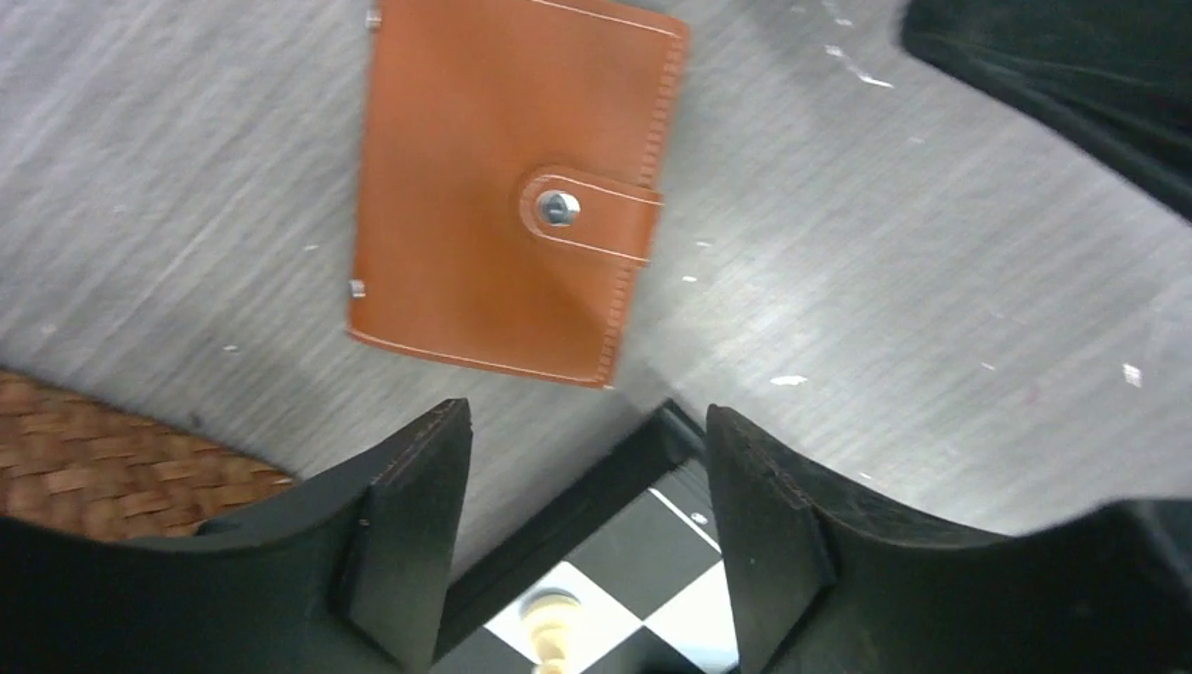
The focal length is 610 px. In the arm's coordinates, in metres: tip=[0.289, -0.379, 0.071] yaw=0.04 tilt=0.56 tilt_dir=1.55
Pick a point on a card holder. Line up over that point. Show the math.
Card holder: at (523, 87)
Going straight down, the gripper lands at: (580, 366)
Error right in the picture ~ -0.015 m
Error up in the picture ~ 0.077 m
Picture right, in the arm's axes = (cos(yaw), sin(yaw)) = (cos(0.04), sin(0.04)) = (0.999, 0.040)
Picture up, in the arm's axes = (-sin(yaw), cos(yaw)) = (-0.040, 0.999)
Move = error right * picture right + error up * picture up = -0.015 * (0.999, 0.040) + 0.077 * (-0.040, 0.999) = (-0.018, 0.076) m
Target = tip + move = (0.289, -0.379) + (-0.018, 0.076) = (0.271, -0.303) m
Length of the move = sqrt((-0.018)**2 + 0.076**2) = 0.078 m
Lined up before the move (within 0.02 m)? 0.078 >= 0.02, so no
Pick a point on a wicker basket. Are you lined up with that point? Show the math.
Wicker basket: at (110, 476)
Going straight down, the gripper lands at: (580, 366)
Error right in the picture ~ -0.134 m
Error up in the picture ~ -0.027 m
Picture right, in the arm's axes = (cos(yaw), sin(yaw)) = (cos(0.04), sin(0.04)) = (0.999, 0.040)
Picture up, in the arm's axes = (-sin(yaw), cos(yaw)) = (-0.040, 0.999)
Move = error right * picture right + error up * picture up = -0.134 * (0.999, 0.040) + (-0.027) * (-0.040, 0.999) = (-0.133, -0.032) m
Target = tip + move = (0.289, -0.379) + (-0.133, -0.032) = (0.156, -0.411) m
Length of the move = sqrt((-0.133)**2 + (-0.032)**2) = 0.137 m
Lined up (within 0.02 m)? 0.137 >= 0.02, so no
